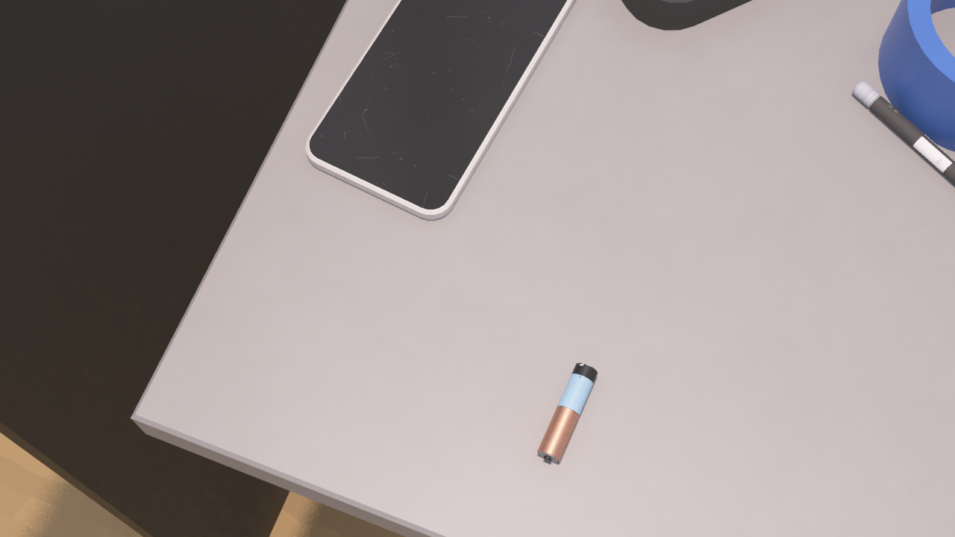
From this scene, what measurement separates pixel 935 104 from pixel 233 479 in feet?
2.400

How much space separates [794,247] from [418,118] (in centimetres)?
18.7

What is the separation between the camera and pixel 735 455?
53.7 centimetres

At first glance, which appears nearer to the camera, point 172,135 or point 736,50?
point 736,50

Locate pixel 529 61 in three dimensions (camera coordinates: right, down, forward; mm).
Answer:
(25, -101, 607)

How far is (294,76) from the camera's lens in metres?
0.907

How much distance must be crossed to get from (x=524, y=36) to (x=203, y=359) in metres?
0.221

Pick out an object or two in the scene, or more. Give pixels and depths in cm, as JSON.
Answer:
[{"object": "battery", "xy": [567, 412], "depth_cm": 53.4}]

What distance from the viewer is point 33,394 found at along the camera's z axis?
2.256ft

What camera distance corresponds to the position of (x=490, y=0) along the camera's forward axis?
0.621 metres

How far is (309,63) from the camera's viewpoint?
0.928 metres

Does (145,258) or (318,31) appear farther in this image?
(318,31)

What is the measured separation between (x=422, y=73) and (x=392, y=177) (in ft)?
0.192

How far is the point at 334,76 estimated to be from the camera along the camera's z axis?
615 mm

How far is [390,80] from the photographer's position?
0.604 meters

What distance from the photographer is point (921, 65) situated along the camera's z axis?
565 mm

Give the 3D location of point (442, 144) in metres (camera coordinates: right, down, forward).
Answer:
(-0.017, -0.059, 0.590)
